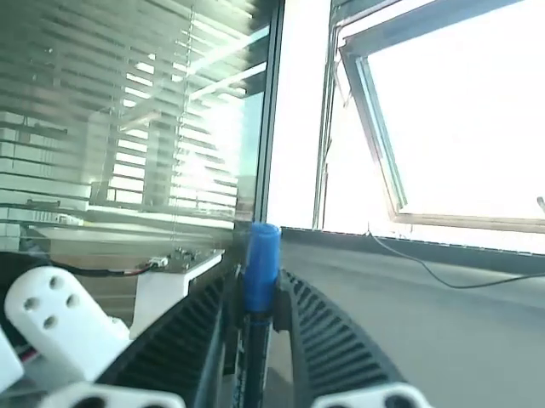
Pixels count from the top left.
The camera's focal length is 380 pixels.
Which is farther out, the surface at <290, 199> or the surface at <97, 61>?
The surface at <290, 199>.

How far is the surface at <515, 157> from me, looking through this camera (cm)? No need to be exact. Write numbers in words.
Eighty-three centimetres.

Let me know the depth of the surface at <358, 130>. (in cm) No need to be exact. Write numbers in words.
One hundred eight centimetres.

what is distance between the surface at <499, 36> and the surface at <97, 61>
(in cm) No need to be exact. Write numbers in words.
Eighty centimetres.

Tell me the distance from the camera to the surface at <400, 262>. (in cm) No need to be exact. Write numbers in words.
Fifty-four centimetres.

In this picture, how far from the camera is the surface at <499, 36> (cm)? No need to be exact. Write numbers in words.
Eighty-one centimetres.

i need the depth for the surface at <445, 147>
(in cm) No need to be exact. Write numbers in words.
Ninety-five centimetres.

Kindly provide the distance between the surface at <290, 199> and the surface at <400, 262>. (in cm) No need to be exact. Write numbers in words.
Forty-three centimetres.

